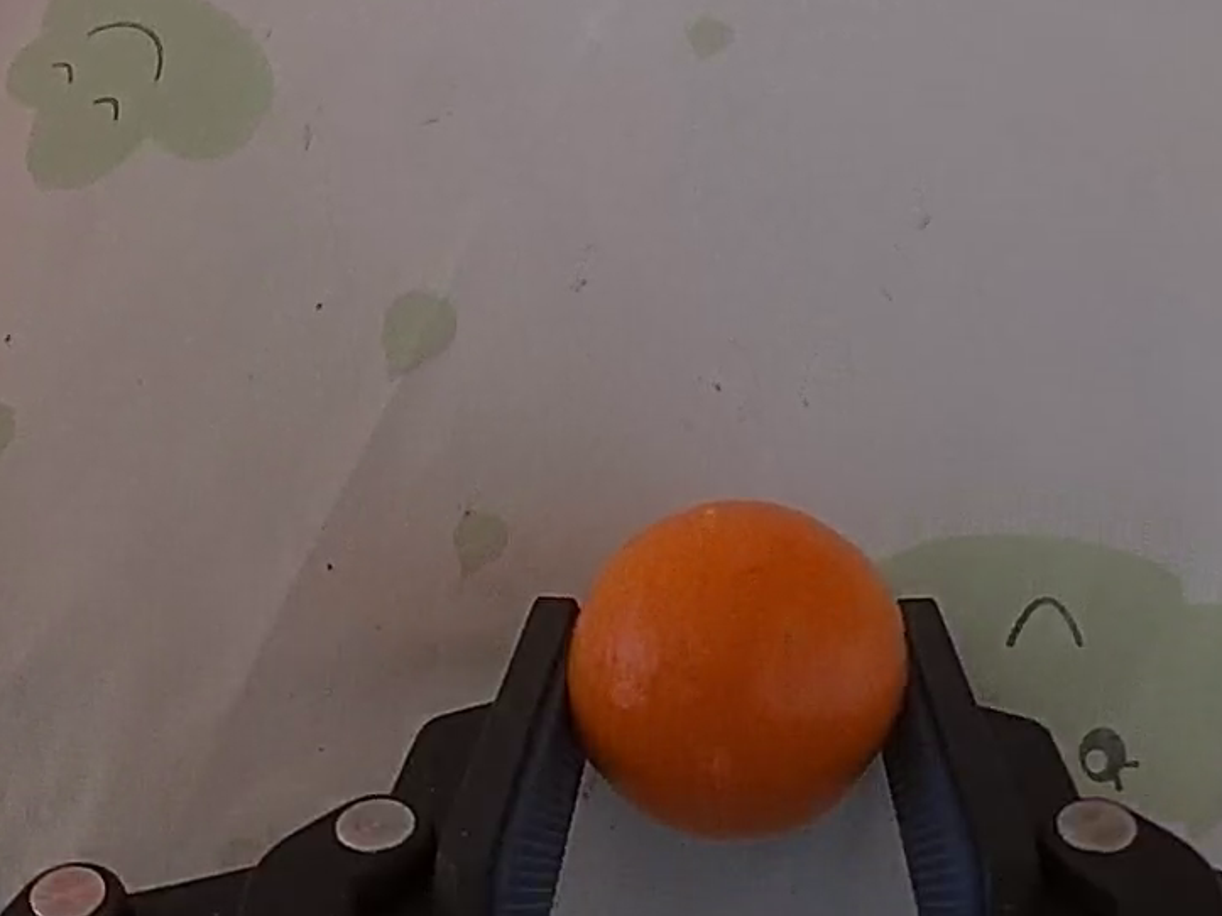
1. Could you tell me the width of the orange seen at [739, 639] in m?
Roughly 0.033 m.
